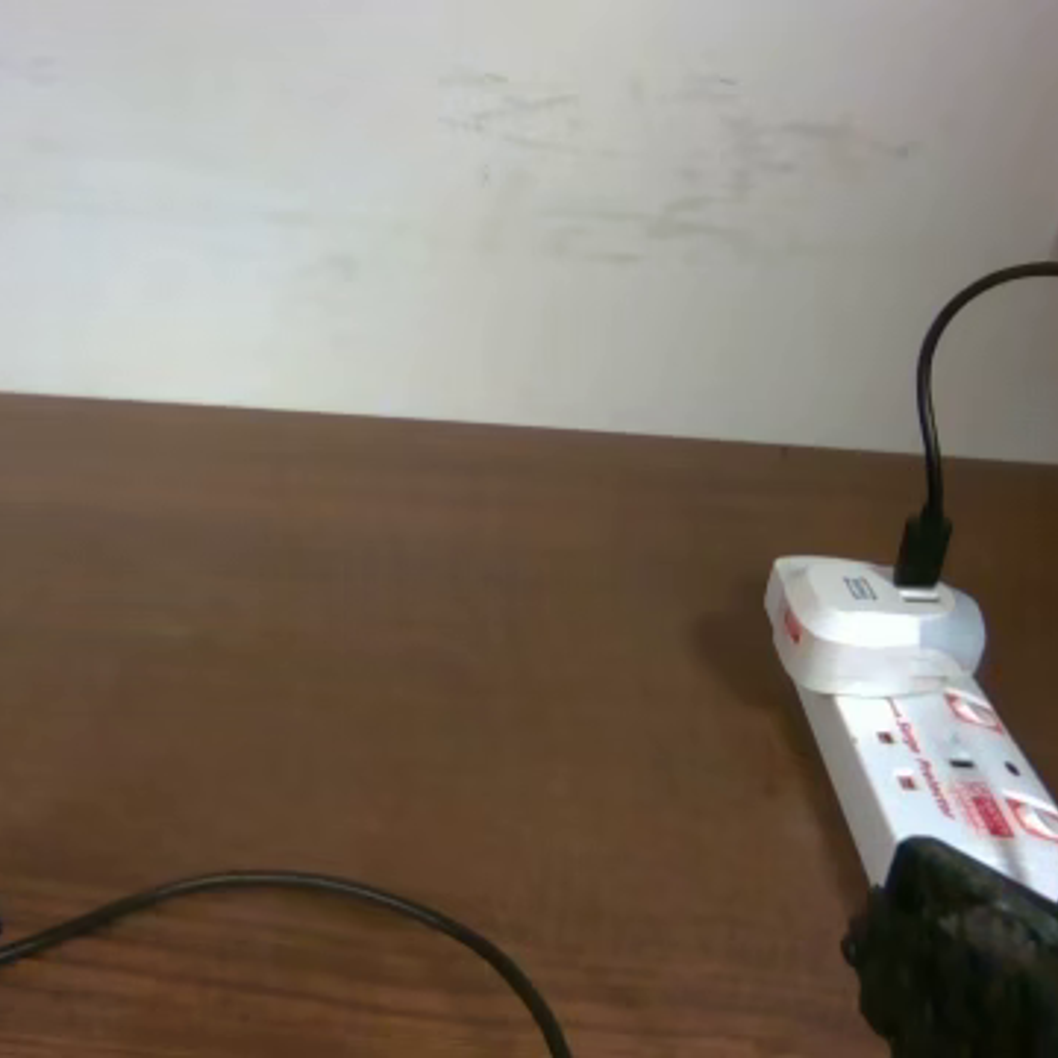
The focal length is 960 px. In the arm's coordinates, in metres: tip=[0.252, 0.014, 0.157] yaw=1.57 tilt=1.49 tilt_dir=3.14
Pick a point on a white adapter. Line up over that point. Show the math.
White adapter: at (880, 645)
Going straight down, the gripper lands: below the image
Gap right in the image ≈ 0.166 m
Gap up in the image ≈ 0.215 m
Image right, in the arm's axes = (cos(yaw), sin(yaw)) = (cos(1.57), sin(1.57)) = (0.001, 1.000)
Image up, in the arm's axes = (-sin(yaw), cos(yaw)) = (-1.000, 0.001)
Move = gap right × image right + gap up × image up = 0.166 × (0.001, 1.000) + 0.215 × (-1.000, 0.001) = (-0.215, 0.166) m
New position = tip + move = (0.252, 0.014) + (-0.215, 0.166) = (0.037, 0.180) m
Length of the move = √((-0.215)² + 0.166²) = 0.272 m
Lined up already (within 0.02 m)? 0.272 ≥ 0.02, so no
